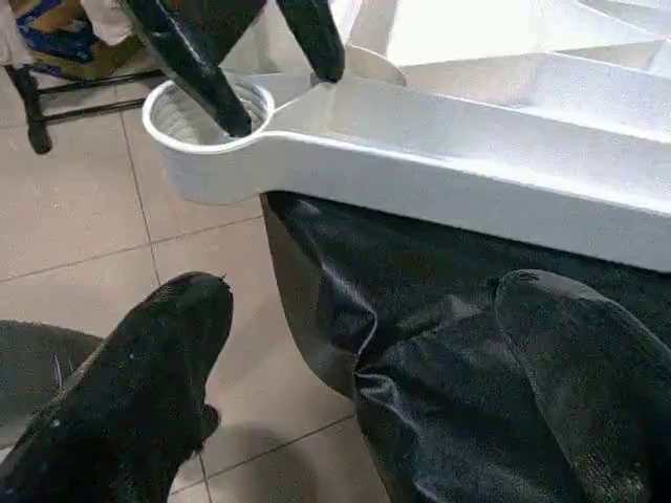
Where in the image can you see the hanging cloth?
[441,346]

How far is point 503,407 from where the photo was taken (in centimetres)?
16.7

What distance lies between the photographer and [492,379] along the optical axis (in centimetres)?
17.2

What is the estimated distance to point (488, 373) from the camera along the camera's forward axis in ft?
0.570

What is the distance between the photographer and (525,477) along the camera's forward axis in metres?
0.158

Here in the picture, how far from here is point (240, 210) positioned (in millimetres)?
1069

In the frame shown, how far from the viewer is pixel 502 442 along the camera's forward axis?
0.539 ft
